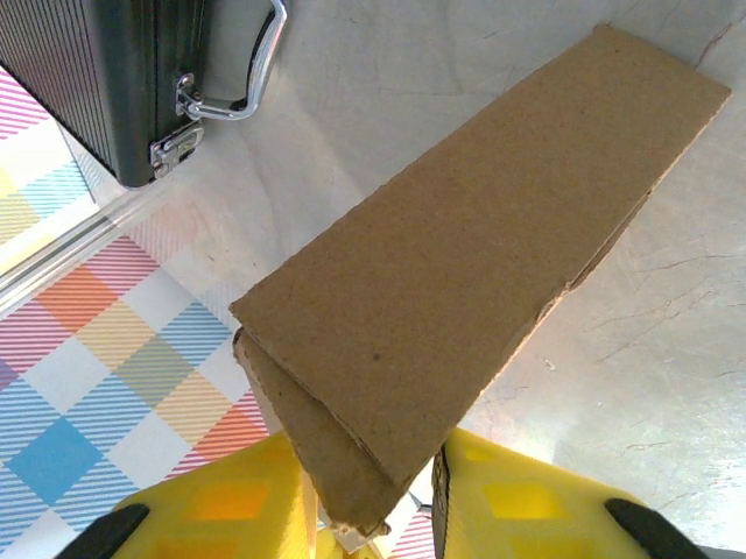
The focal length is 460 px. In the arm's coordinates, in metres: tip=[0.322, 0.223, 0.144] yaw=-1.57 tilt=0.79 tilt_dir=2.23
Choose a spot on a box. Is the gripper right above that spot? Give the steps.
Box: at (466, 256)
Where the gripper would land: (615, 140)
Gap right in the image ≈ -0.005 m
Gap up in the image ≈ 0.024 m (measured parallel to the ground, though from here the point appears below the landing spot)
Image right, in the arm's axes = (cos(yaw), sin(yaw)) = (cos(-1.57), sin(-1.57)) = (0.001, -1.000)
Image up, in the arm's axes = (-sin(yaw), cos(yaw)) = (1.000, 0.001)
Move = gap right * image right + gap up * image up = -0.005 * (0.001, -1.000) + 0.024 * (1.000, 0.001) = (0.024, 0.005) m
Goal = tip + move = (0.322, 0.223) + (0.024, 0.005) = (0.346, 0.228) m
Distance to move = sqrt(0.024^2 + 0.005^2) = 0.025 m
Lined up (within 0.02 m)? 0.025 >= 0.02, so no
